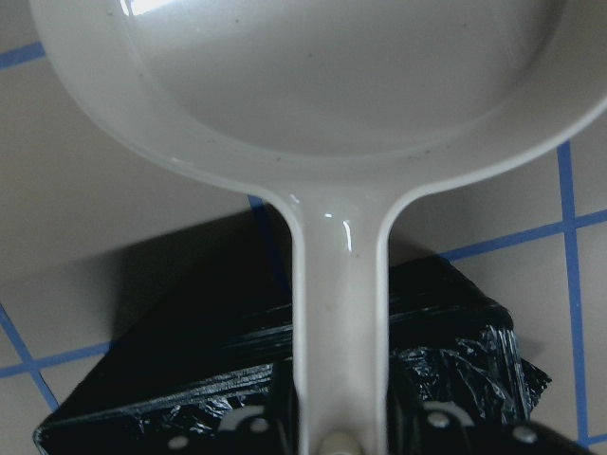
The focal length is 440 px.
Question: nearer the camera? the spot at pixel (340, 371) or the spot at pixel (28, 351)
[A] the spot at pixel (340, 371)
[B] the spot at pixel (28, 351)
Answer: A

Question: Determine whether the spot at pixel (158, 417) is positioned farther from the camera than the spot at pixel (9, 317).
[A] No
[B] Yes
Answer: A

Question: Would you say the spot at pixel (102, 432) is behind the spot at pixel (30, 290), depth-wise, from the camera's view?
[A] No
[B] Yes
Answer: A

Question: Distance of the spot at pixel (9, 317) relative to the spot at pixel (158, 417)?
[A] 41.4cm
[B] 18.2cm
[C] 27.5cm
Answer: B

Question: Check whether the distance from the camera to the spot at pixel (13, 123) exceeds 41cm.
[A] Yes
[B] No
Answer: B

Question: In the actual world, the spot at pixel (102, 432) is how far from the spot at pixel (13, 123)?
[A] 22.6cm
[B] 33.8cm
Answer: A

